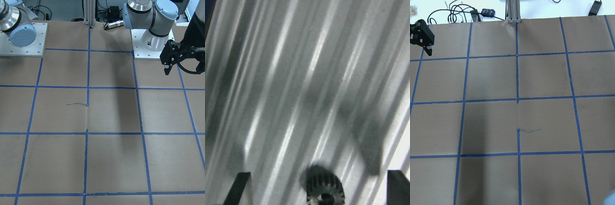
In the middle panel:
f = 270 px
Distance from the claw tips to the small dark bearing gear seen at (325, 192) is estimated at 0.012 m.
